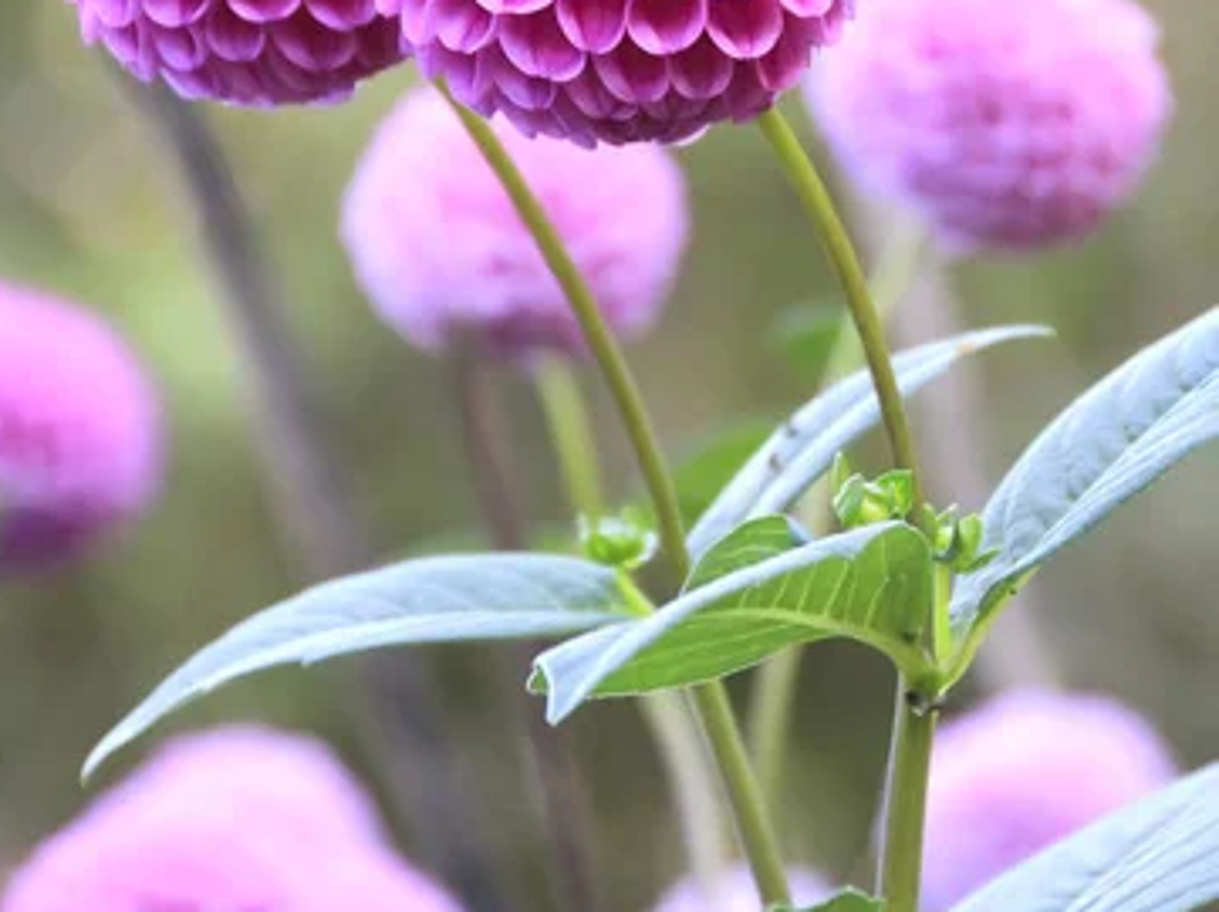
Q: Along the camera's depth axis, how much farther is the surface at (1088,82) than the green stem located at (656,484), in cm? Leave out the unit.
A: 18.3
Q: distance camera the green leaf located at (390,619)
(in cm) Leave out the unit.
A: 39.2
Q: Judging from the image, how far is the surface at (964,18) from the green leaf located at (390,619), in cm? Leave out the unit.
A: 21.5
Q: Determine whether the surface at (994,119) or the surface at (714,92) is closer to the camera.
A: surface at (714,92)
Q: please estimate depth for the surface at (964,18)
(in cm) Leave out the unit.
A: 57.4
